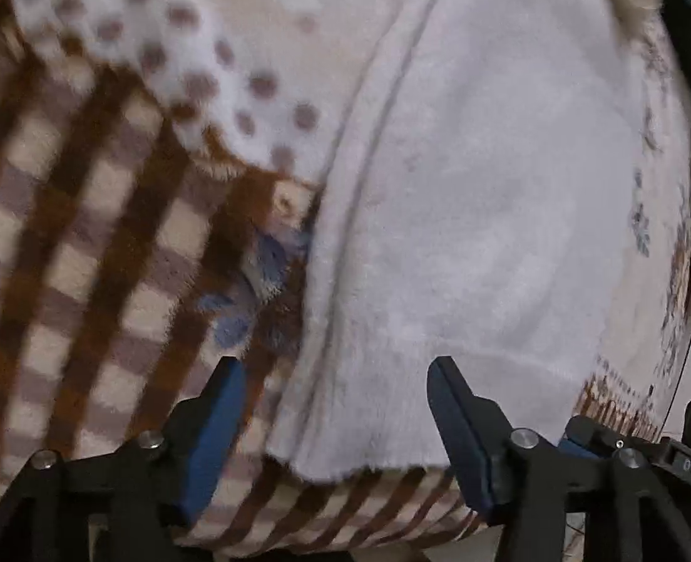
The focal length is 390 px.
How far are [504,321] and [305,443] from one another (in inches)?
4.61

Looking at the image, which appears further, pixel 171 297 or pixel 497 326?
pixel 497 326

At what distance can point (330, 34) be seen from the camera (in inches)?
4.84

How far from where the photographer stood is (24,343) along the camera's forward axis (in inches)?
3.63

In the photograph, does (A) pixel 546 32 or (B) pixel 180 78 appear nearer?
(B) pixel 180 78

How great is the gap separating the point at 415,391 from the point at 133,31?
0.584 feet

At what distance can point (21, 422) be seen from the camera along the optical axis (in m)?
0.093

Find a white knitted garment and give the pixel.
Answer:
(482, 188)

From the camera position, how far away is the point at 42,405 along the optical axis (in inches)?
3.82

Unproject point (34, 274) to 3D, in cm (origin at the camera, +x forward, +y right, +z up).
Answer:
(9.2, -9.8, 0.1)

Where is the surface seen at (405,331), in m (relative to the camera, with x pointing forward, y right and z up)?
(0.156, 0.025, -0.021)

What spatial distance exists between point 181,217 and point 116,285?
30 millimetres

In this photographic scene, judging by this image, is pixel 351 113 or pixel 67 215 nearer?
pixel 67 215

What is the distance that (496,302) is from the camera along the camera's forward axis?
18.3 centimetres

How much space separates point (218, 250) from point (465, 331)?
0.118 metres

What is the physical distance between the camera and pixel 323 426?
0.144 m

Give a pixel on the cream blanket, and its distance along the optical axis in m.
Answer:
(37, 225), 0.090 m

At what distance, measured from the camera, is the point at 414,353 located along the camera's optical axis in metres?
0.160

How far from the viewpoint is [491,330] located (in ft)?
0.606
